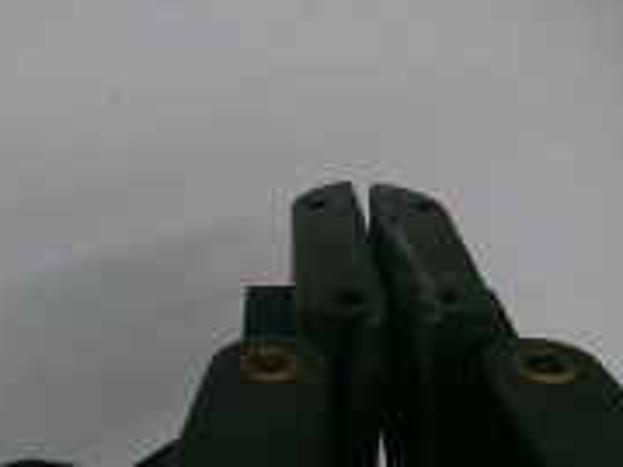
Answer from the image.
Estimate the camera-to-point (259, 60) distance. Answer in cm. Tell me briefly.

I'd estimate 17.4 centimeters.

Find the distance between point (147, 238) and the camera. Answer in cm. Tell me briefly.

It's roughly 14.7 centimeters from the lens.

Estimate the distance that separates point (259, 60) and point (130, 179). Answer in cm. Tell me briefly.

Looks like 4.4 centimeters.

